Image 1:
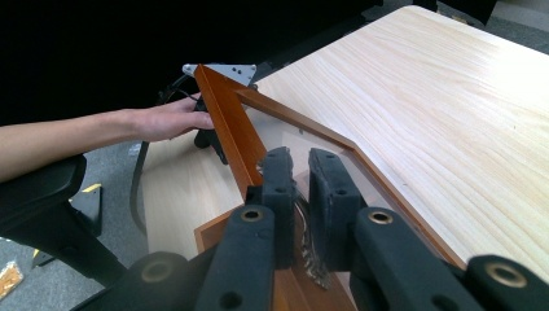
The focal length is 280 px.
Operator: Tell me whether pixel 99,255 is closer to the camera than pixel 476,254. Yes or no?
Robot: No.
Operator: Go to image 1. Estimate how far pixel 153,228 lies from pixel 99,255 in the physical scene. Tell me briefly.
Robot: Around 19.2 cm, point to point.
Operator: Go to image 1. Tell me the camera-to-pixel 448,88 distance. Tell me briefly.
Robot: I'd say 39.9 cm.
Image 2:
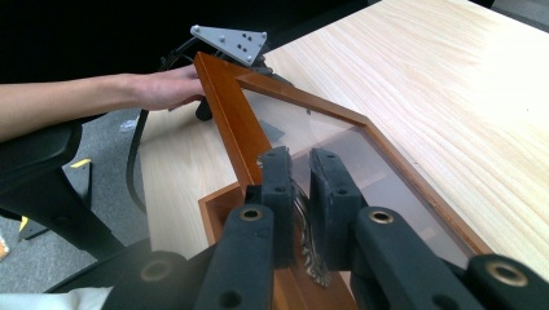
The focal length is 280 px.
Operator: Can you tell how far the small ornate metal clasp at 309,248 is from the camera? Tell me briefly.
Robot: About 9.8 cm.
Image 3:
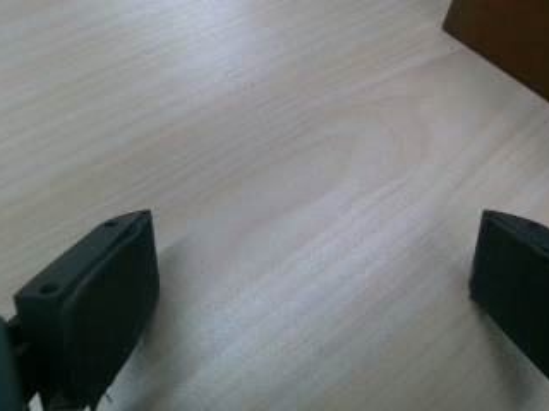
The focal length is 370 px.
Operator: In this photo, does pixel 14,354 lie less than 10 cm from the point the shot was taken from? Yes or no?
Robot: Yes.
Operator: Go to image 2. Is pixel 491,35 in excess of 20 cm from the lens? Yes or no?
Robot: Yes.
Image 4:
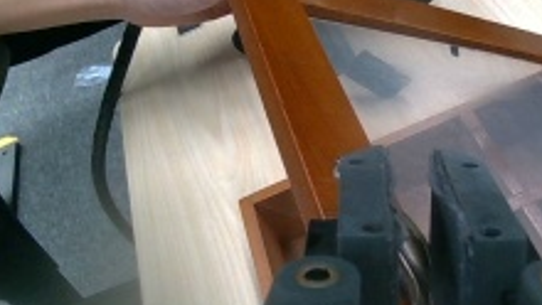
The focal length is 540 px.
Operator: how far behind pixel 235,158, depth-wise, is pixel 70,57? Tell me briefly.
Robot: About 139.1 cm further away.
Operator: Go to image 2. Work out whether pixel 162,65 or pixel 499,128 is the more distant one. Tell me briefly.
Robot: Pixel 162,65, by depth.
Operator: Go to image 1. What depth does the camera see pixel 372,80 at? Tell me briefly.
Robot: 45.5 cm, roughly.
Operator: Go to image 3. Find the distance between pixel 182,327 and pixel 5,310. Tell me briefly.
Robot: The distance is about 4.9 cm.
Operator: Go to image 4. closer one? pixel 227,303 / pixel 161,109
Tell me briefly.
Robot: Pixel 227,303 is closer to the camera.
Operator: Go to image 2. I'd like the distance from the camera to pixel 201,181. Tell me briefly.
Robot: The camera is 38.0 cm from pixel 201,181.
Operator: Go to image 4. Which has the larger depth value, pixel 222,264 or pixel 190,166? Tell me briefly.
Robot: The farther one is pixel 190,166.
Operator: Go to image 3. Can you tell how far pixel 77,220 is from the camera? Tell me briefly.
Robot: 11.8 cm from the camera.
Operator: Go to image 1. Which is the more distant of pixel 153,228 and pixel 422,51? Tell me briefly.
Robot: Pixel 422,51 lies farther out.
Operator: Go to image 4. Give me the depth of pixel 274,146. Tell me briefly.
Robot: It's 37.7 cm away.
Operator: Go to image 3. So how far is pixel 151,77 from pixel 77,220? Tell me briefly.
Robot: About 6.2 cm.
